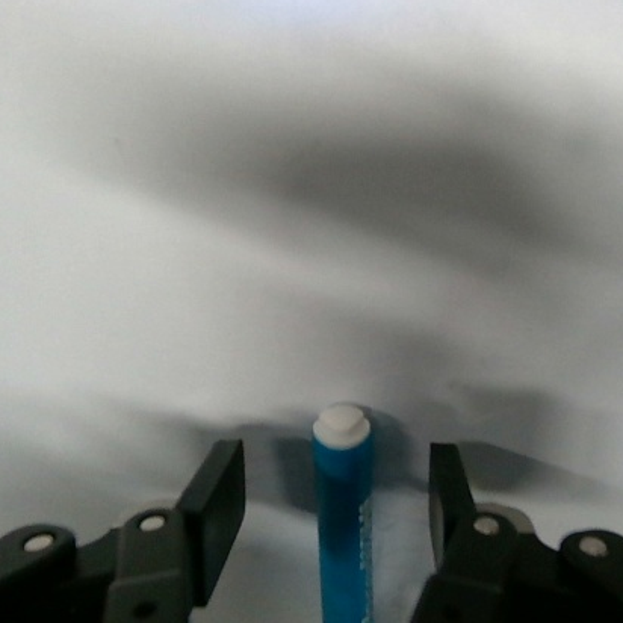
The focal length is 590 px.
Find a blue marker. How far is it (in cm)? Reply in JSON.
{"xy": [342, 430], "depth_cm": 15.2}
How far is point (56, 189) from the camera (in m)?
0.152
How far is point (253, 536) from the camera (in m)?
0.177
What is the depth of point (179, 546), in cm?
10.9
